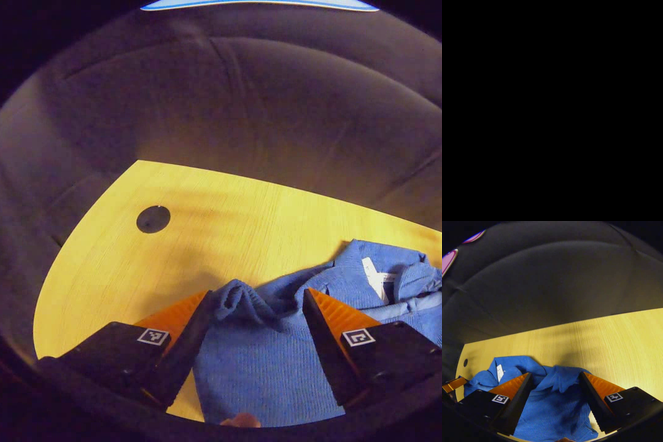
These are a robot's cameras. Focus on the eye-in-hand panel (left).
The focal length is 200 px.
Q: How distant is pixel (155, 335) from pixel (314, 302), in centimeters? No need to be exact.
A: About 10 cm.
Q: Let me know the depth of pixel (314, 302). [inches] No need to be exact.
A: About 4 in.
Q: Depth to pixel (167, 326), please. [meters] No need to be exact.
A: About 0.09 m.
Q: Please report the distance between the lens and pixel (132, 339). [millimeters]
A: About 73 mm.
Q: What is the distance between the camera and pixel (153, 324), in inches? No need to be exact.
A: About 4 in.
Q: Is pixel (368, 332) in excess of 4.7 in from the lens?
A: No.
